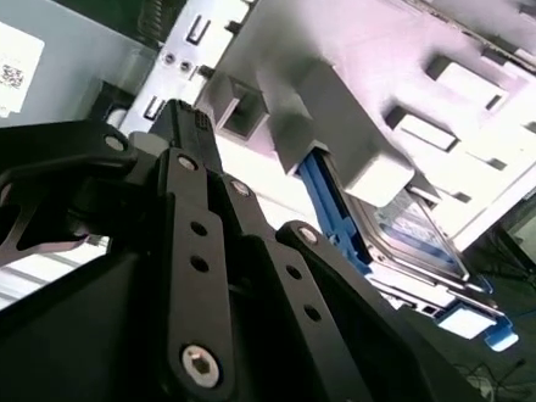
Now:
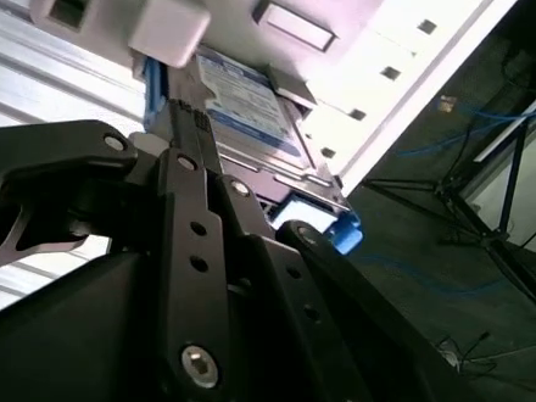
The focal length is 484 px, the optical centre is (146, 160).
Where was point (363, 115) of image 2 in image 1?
[468, 198]
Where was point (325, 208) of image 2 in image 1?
[485, 313]
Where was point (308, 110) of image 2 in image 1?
[434, 204]
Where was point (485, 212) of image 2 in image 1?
[528, 245]
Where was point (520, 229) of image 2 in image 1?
out of view
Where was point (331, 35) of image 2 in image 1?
[455, 139]
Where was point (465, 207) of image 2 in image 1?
[509, 241]
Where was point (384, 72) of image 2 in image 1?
[490, 163]
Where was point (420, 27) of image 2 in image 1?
[528, 127]
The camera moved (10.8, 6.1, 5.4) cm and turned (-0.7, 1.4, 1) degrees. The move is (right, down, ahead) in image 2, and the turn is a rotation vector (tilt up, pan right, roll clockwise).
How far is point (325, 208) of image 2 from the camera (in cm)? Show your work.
Match in image 1: (485, 313)
Lens distortion: small
Corrected for the turn = (485, 313) rotated by (0.7, -1.4, -1) degrees = (469, 298)
Shift in x = 469 - 325 = 144 px
Pixels from centre = 469 - 146 = 323 px
Depth = (focal length * move right - pixels from centre * move ahead) / shift = (484 * 10.8 - 323 * 5.4) / 144 = (5227.2 - 1744.2) / 144 = 3483 / 144 = 24.2 cm
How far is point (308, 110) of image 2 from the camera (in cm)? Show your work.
Match in image 1: (434, 204)
Lens distortion: small
Corrected for the turn = (434, 204) rotated by (0.7, -1.4, -1) degrees = (419, 193)
Shift in x = 419 - 308 = 111 px
Pixels from centre = 419 - 146 = 273 px
Depth = (focal length * move right - pixels from centre * move ahead) / shift = (484 * 10.8 - 273 * 5.4) / 111 = (5227.2 - 1474.2) / 111 = 3753 / 111 = 33.8 cm
